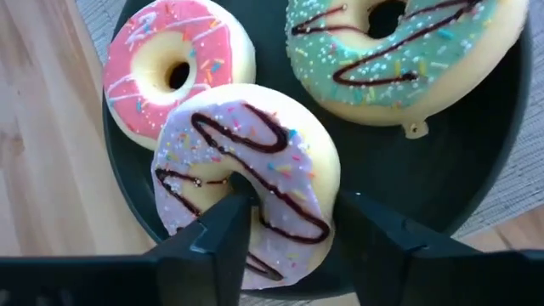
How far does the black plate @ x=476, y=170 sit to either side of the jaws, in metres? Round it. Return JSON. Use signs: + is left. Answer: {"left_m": -0.07}
